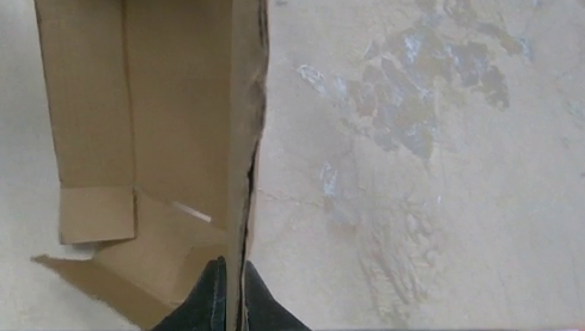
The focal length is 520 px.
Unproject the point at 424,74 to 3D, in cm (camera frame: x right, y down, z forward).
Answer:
(10.0, -7.0, 41.2)

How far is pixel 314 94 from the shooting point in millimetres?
382

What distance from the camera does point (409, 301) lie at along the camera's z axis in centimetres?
36.4

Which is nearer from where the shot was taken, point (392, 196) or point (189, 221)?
point (189, 221)

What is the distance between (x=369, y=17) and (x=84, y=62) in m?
0.243

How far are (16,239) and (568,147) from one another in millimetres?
413

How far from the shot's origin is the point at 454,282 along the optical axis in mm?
377

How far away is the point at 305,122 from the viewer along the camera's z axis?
1.229 ft

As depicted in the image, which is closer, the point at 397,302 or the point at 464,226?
the point at 397,302

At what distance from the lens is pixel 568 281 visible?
403mm

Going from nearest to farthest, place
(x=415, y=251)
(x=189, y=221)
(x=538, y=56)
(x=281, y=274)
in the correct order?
(x=189, y=221) < (x=281, y=274) < (x=415, y=251) < (x=538, y=56)

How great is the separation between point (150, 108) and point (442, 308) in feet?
0.799

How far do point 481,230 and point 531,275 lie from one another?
49mm

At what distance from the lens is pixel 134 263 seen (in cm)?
28.8

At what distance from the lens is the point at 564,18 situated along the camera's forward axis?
46.7 centimetres

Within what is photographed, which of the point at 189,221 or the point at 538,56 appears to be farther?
the point at 538,56

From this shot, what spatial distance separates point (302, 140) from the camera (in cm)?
37.0

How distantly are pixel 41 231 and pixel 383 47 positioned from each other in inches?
11.00

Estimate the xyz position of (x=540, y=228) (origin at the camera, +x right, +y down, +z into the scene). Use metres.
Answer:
(0.183, 0.047, 0.407)

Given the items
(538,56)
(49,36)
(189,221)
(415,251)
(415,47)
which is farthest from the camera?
(538,56)

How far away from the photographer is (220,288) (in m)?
0.111

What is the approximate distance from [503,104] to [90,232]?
0.325m

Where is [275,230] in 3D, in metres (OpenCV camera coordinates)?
(-0.012, 0.043, 0.349)
